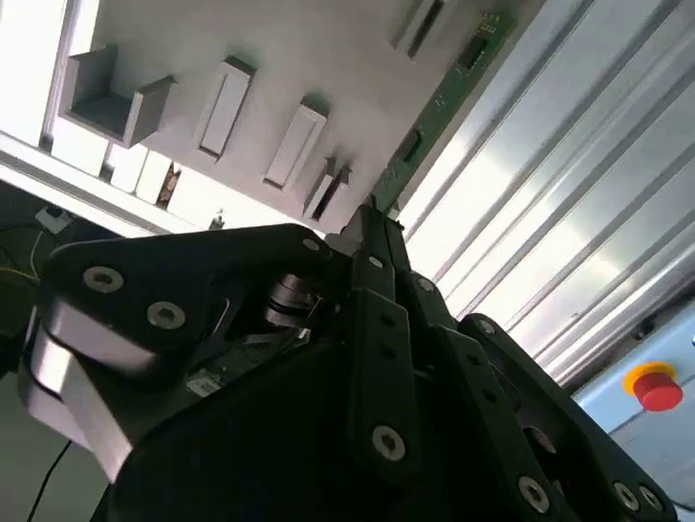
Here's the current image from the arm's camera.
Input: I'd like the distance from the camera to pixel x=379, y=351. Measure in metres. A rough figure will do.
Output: About 0.08 metres.
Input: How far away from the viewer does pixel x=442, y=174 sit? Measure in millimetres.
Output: About 281 millimetres.
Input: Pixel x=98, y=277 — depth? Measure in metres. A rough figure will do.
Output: About 0.07 metres.
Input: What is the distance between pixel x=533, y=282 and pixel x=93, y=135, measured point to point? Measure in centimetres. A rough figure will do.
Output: About 32 centimetres.
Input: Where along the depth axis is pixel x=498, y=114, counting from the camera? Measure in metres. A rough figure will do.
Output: About 0.26 metres.
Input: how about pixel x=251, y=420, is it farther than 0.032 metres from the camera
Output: Yes.
